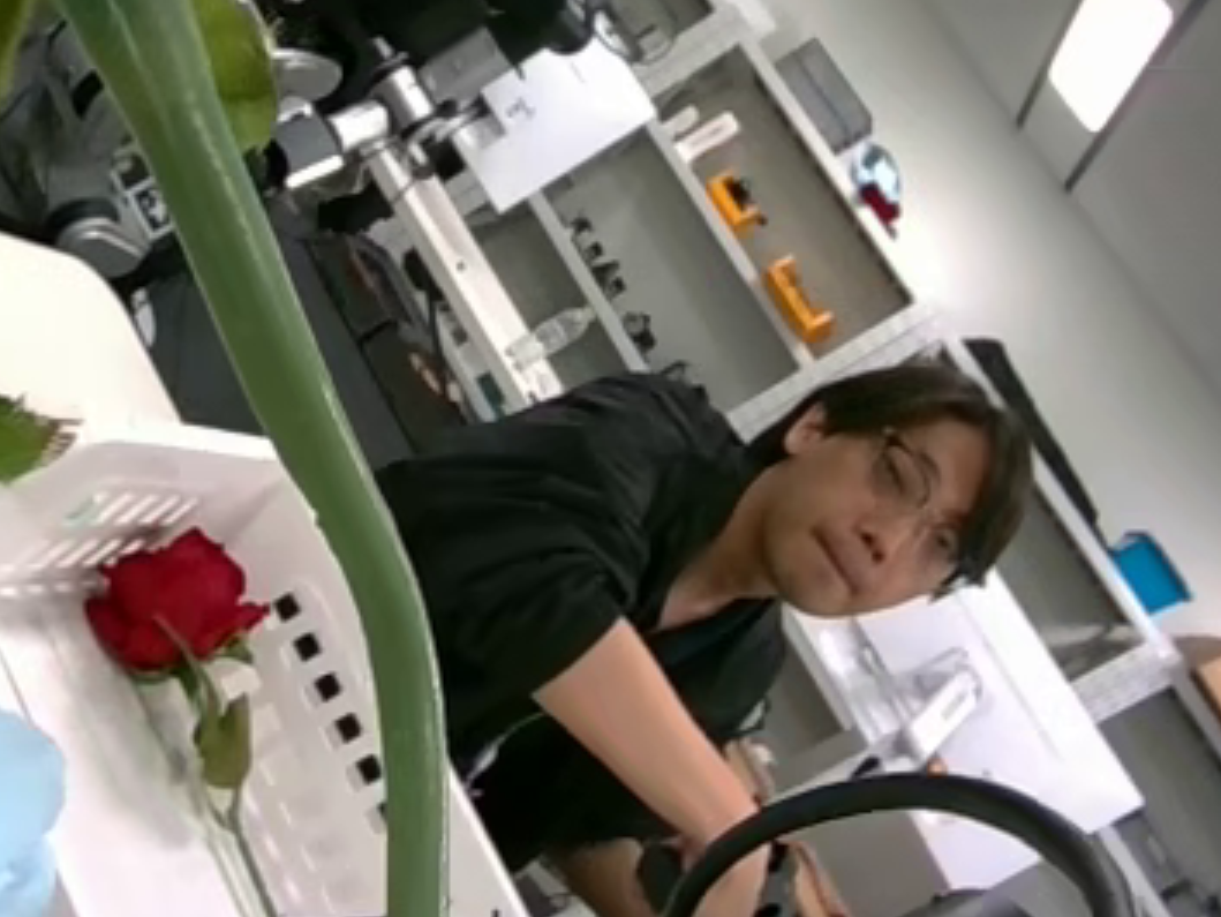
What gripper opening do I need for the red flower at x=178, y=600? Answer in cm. Looks like 8.0 cm.
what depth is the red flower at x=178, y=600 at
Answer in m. 0.691 m, roughly.
